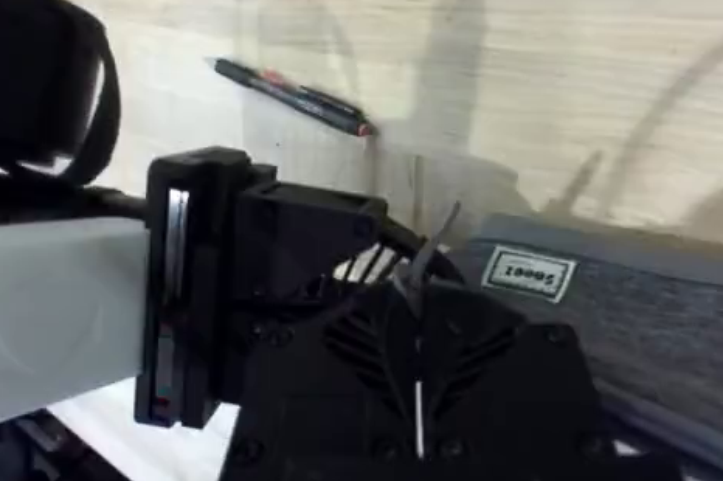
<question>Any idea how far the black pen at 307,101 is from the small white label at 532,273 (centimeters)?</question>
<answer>18.1 centimeters</answer>
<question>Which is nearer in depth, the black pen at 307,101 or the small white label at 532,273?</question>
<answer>the small white label</answer>
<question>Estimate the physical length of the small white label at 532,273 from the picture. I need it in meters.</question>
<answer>0.034 meters</answer>
